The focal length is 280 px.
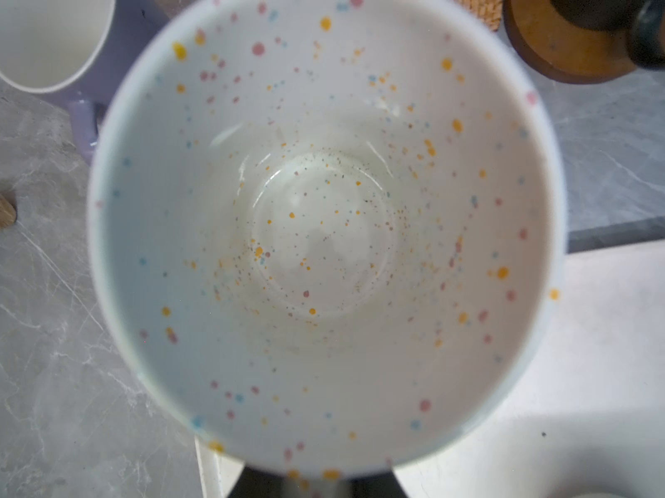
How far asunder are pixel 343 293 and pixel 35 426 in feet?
1.068

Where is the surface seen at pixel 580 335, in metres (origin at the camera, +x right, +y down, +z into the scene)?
(0.164, 0.054, 0.196)

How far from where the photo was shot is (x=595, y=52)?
0.606 ft

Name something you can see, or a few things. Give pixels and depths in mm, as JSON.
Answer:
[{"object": "speckled white cup", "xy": [323, 238], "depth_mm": 141}]

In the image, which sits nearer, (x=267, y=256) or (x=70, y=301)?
(x=267, y=256)

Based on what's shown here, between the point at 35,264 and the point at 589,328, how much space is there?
44.6 cm

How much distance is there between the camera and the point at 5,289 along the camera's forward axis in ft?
0.806

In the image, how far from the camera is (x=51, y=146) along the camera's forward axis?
0.782 ft

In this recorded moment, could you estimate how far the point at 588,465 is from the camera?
0.649ft

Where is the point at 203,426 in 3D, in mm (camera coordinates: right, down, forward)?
(-25, 32, 53)

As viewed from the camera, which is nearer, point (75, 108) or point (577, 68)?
point (75, 108)

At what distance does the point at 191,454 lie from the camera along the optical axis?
0.754 ft

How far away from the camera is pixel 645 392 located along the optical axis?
19.3 centimetres

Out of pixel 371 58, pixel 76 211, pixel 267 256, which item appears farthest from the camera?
pixel 76 211

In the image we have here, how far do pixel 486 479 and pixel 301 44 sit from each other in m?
0.267

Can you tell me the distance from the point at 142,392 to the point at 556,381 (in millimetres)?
317

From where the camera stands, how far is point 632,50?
0.167 metres

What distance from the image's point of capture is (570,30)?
0.186 meters
